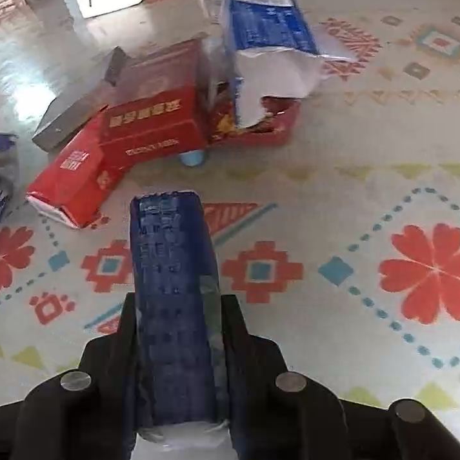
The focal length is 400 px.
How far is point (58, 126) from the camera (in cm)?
28.5
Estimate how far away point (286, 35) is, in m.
0.195
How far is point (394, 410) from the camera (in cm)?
6.5
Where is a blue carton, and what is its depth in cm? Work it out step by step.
Position in the image: (175, 305)
Endpoints: (136, 313), (221, 309)
Span in pixels = sqrt((221 - 136)**2 + (313 - 309)**2) = 85 px
Real span ~ 2.2 cm
Distance = focal length * real span / span in pixels = 400 * 2.2 / 85 = 10.4 cm
